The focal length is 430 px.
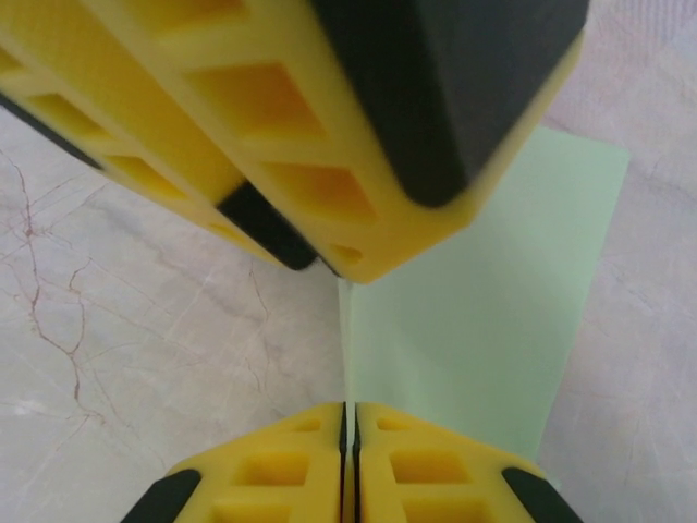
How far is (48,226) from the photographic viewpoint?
123 millimetres

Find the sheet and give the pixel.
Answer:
(489, 294)

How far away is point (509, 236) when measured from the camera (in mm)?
159

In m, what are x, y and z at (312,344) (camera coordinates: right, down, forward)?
(-0.009, 0.023, 0.122)

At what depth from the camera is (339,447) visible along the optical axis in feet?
0.227

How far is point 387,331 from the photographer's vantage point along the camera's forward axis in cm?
13.0

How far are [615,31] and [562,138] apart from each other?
14.0 cm

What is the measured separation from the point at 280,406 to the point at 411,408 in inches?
1.45

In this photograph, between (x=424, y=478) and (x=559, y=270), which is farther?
(x=559, y=270)

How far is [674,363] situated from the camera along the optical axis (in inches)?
5.73

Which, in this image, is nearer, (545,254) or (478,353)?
(478,353)

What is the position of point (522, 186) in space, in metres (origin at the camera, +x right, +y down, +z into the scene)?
(0.073, -0.031, 0.174)

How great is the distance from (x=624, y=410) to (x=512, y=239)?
0.066 m

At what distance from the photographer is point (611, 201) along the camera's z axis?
18.4 cm

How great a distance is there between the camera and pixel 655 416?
0.133m

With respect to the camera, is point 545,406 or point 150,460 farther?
point 545,406

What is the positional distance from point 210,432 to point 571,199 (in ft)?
0.530

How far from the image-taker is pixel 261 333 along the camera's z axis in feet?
0.395
